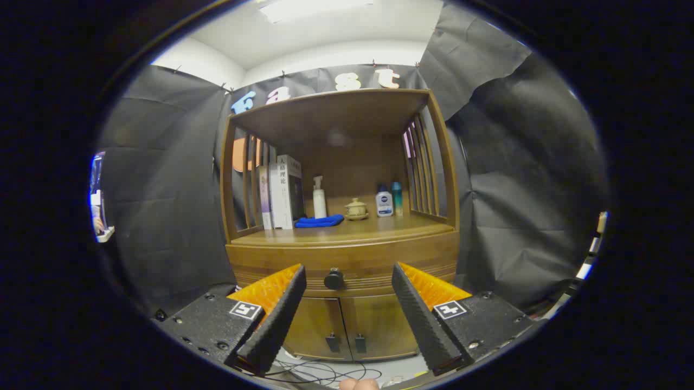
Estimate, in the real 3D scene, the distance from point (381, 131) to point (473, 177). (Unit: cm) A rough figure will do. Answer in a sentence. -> That's roughly 60 cm.
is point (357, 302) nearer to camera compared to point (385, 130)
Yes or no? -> yes
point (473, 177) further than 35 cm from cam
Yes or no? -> yes
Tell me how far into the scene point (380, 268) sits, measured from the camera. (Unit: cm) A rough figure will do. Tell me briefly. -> Looks like 31 cm.
